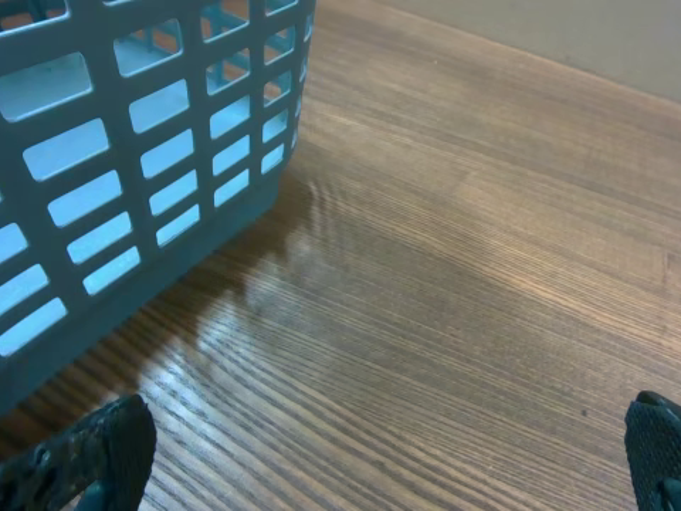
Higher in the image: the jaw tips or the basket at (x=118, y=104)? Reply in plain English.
In the image, the basket at (x=118, y=104) appears higher than the jaw tips.

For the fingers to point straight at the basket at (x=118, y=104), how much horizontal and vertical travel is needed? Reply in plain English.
Move the gripper 9 cm to the left and 5 cm up.

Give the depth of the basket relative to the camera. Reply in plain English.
About 15 cm from the camera.

